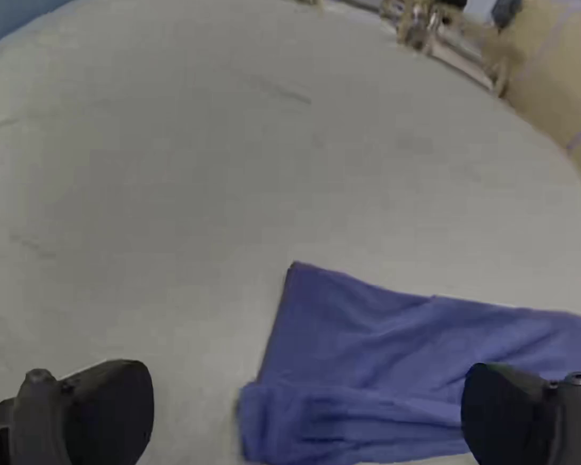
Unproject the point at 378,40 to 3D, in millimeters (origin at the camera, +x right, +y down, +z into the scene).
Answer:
(265, -596, 787)

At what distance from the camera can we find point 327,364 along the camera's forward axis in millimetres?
210

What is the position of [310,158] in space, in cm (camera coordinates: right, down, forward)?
(2.2, -8.3, 33.4)

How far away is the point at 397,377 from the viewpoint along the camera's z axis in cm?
21.4

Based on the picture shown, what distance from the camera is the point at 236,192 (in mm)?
275

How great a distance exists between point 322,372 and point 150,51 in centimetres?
47.6

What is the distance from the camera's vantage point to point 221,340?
7.85 inches

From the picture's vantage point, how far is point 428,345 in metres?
0.235

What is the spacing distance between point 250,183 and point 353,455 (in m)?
0.246

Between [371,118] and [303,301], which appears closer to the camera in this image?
[303,301]

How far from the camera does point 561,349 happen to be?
0.912ft

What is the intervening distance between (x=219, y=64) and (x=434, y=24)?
1.475m

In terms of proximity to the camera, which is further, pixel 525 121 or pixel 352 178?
pixel 525 121

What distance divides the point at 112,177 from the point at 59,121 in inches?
4.72

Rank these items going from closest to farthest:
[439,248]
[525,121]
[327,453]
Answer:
[327,453] → [439,248] → [525,121]

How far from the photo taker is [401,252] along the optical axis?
293 millimetres

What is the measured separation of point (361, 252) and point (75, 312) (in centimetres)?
24.4

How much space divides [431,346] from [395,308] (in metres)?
0.048

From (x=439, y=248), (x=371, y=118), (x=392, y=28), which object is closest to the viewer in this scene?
(x=439, y=248)

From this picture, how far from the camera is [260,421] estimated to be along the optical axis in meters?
0.176

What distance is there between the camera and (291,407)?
0.611 feet

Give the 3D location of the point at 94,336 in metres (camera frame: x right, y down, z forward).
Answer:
(-0.133, 0.071, 0.171)

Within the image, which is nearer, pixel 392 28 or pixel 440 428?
pixel 440 428
